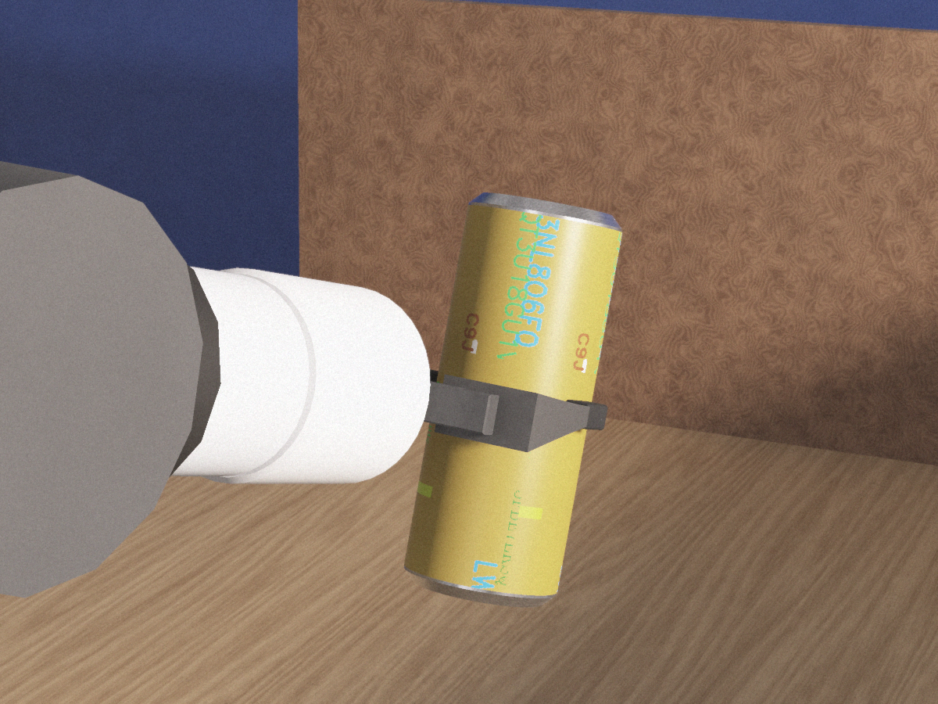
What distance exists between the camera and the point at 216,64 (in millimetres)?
3665

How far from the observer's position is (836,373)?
5.861 ft

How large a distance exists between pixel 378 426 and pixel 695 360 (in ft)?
4.303

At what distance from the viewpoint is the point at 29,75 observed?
3788mm

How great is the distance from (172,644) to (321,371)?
897mm

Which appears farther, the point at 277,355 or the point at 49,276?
the point at 277,355

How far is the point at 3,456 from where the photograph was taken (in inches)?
15.37

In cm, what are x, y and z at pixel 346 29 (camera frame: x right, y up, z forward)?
(-11.7, 30.8, 189.6)

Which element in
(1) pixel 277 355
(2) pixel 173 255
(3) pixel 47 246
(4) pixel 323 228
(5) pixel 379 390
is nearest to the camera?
(3) pixel 47 246

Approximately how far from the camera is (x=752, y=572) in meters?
1.521

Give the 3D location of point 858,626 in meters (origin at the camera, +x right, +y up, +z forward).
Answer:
(0.280, -0.197, 1.425)

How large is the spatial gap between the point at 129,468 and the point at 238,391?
7.2 centimetres

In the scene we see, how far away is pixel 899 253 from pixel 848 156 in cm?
9.6

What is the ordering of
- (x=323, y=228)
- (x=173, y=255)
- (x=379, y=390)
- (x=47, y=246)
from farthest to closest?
(x=323, y=228) → (x=379, y=390) → (x=173, y=255) → (x=47, y=246)

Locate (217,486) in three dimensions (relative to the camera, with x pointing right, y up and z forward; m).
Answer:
(-0.213, -0.114, 1.686)

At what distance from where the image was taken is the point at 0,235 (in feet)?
1.246

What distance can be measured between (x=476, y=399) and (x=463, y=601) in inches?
35.86

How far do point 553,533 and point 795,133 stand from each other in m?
1.145

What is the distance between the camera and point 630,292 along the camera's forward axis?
72.71 inches

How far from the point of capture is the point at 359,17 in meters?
1.888

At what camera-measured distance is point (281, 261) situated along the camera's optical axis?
146.78 inches
